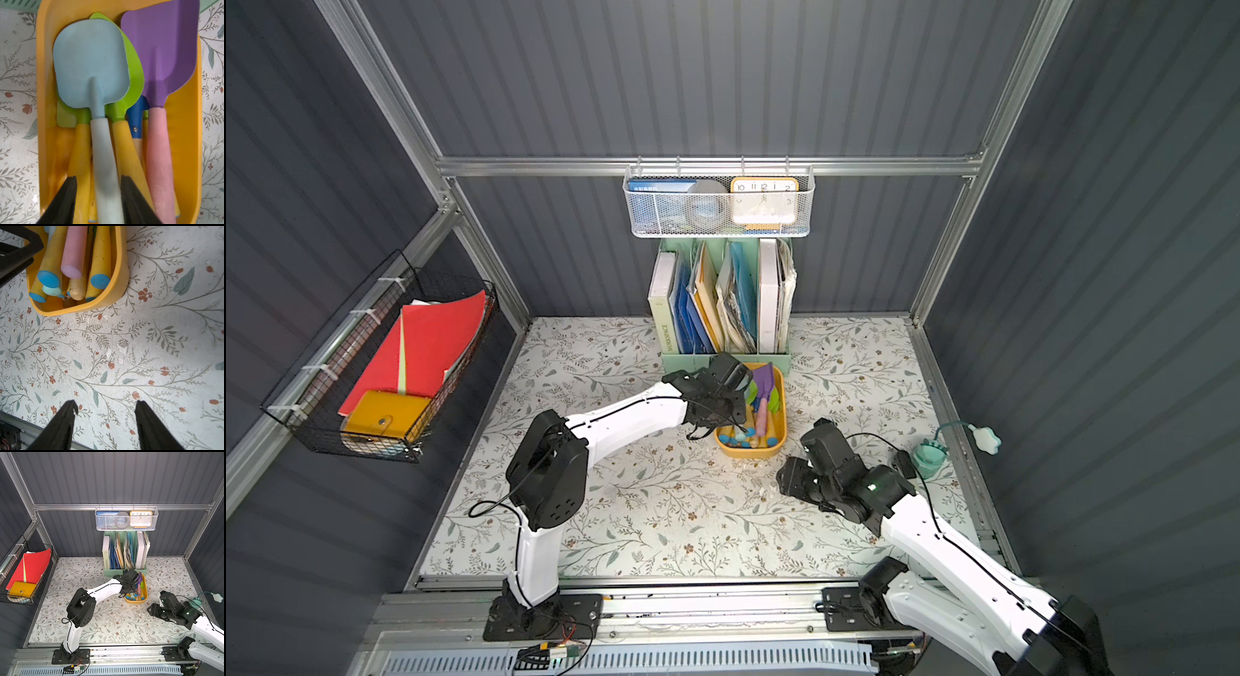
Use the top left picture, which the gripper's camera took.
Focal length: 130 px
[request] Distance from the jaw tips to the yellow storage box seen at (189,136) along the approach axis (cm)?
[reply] approximately 5.3cm
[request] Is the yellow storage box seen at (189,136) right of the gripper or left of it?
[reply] right
